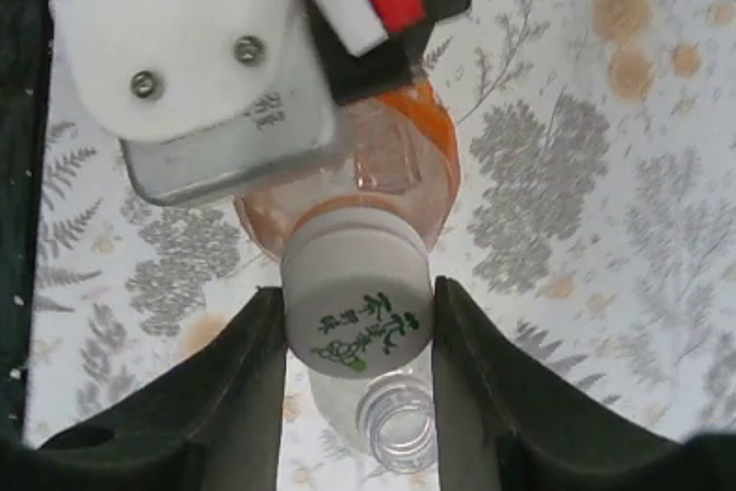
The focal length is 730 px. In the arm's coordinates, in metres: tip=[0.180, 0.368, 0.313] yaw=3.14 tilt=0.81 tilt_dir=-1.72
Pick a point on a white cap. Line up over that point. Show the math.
White cap: at (357, 289)
Where the gripper would land: (361, 297)
Error right in the picture: about -0.002 m
Error up in the picture: about 0.004 m
Picture right, in the arm's axes = (cos(yaw), sin(yaw)) = (cos(3.14), sin(3.14)) = (-1.000, 0.002)
Picture up, in the arm's axes = (-sin(yaw), cos(yaw)) = (-0.002, -1.000)
Move = error right * picture right + error up * picture up = -0.002 * (-1.000, 0.002) + 0.004 * (-0.002, -1.000) = (0.002, -0.004) m
Goal = tip + move = (0.180, 0.368) + (0.002, -0.004) = (0.182, 0.364) m
Distance to move = sqrt(0.002^2 + (-0.004)^2) = 0.004 m
Lined up already (within 0.02 m)? 0.004 < 0.02, so yes
